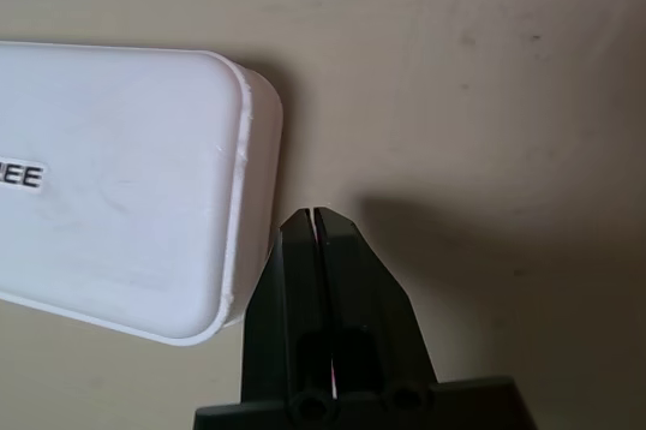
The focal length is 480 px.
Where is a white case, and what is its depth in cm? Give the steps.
Location: (107, 174)
Edge pixels: (98, 324), (110, 48)
Apparent size = sqrt((110 - 98)**2 + (324 - 48)**2) = 276 px
True size ~ 9.0 cm
Depth = focal length * true size / apparent size = 480 * 9.0 / 276 = 15.7 cm
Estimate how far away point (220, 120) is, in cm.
13.9
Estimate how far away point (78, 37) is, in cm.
19.5
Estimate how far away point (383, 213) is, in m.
0.152
